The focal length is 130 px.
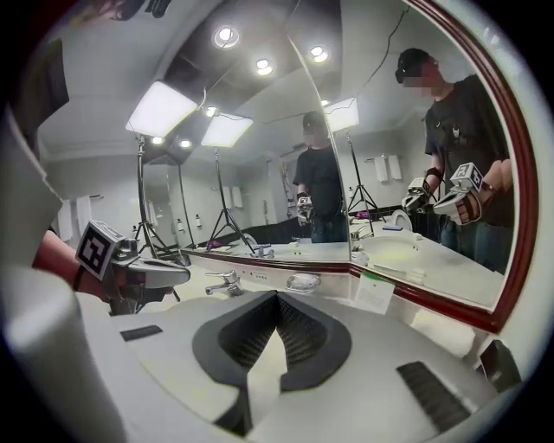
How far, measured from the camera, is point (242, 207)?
2.248 metres

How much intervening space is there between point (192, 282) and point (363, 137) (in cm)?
266.6

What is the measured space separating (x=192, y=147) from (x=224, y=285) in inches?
57.00

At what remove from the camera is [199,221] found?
1.556m

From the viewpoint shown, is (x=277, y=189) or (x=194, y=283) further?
(x=277, y=189)

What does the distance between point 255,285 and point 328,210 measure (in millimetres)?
716

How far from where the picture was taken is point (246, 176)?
7.519 feet

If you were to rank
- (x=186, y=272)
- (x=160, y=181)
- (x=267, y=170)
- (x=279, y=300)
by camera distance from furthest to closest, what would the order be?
(x=267, y=170), (x=160, y=181), (x=186, y=272), (x=279, y=300)

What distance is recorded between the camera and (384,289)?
0.210 metres

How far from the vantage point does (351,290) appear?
13.49 inches

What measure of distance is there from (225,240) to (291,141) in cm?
194.1

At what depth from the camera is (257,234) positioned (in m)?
2.370

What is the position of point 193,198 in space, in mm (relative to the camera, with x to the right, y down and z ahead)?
(-1145, -339, 1559)

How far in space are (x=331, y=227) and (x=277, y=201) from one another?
143.1cm

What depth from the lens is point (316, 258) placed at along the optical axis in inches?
30.19

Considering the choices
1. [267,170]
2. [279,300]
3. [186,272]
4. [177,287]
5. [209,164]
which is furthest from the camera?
[267,170]

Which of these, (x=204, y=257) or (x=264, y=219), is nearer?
(x=204, y=257)

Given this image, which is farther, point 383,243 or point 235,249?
point 235,249

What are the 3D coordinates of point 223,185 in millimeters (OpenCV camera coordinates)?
(-894, -622, 1990)

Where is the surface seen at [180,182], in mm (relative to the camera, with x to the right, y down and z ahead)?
(-1284, -545, 1431)

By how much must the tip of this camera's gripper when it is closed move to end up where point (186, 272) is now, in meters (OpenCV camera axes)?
(-0.147, 0.028, 0.078)

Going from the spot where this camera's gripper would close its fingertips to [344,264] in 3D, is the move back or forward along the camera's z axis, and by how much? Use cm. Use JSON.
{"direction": "forward", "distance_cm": 24.8}

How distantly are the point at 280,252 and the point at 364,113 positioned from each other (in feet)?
7.883

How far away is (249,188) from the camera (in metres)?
2.294

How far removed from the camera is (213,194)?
180.0 cm

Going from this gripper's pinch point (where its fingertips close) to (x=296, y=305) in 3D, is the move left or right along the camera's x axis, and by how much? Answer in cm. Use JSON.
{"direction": "right", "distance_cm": 1.9}

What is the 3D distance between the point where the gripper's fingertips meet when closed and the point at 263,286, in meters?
0.492
